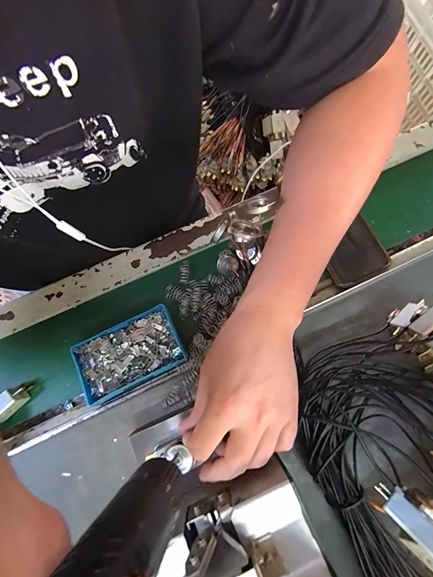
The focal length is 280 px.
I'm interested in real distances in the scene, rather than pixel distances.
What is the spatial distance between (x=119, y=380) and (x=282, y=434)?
18.5 centimetres

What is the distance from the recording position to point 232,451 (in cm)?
21.3

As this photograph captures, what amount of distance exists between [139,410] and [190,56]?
31.1 centimetres

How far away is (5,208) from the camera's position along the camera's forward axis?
24.0 centimetres

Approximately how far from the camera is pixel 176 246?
1.194 feet

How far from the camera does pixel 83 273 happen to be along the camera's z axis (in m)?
0.36

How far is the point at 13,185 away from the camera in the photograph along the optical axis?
0.23 metres

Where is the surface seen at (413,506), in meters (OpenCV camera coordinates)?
(0.141, 0.157, 0.202)

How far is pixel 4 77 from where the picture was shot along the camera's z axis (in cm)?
16.4

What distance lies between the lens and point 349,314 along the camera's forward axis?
1.042ft

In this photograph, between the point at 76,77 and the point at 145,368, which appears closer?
the point at 76,77

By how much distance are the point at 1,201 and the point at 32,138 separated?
0.237ft

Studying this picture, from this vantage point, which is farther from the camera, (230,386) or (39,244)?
(39,244)

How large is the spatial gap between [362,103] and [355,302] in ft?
0.64

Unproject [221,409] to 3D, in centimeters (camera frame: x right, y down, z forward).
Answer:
(0.4, 8.9, 20.5)

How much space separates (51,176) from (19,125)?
52 mm

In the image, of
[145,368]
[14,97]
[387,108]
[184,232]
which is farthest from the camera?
[184,232]

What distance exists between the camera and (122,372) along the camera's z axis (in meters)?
0.32

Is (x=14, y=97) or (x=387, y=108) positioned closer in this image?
(x=14, y=97)

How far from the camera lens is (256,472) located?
23.1 cm

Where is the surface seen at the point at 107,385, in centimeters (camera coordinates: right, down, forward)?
(-12.2, 10.8, 31.2)

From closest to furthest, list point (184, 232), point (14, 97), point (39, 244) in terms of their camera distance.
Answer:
point (14, 97), point (39, 244), point (184, 232)

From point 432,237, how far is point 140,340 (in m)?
0.40
